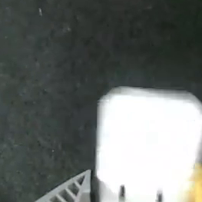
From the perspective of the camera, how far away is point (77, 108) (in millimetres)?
126

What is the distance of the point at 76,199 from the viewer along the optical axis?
103 millimetres

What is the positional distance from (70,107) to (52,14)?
0.108 feet

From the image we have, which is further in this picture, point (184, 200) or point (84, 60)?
point (84, 60)

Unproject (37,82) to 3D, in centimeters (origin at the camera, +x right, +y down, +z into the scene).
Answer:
(-2.3, -0.7, 12.8)

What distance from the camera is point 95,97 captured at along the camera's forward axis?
125 millimetres

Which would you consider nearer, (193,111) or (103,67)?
(193,111)

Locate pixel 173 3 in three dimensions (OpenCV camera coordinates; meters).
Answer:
(0.024, -0.032, 0.117)

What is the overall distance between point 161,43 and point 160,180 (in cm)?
4.6

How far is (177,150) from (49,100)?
0.170ft

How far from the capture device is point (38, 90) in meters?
0.128

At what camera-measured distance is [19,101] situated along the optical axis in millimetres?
130

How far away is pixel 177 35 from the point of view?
0.118 meters

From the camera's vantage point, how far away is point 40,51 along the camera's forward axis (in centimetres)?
12.7

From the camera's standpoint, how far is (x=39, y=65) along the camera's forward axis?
127 millimetres

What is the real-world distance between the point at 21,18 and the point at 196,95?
66 millimetres

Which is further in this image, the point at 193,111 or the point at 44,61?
the point at 44,61
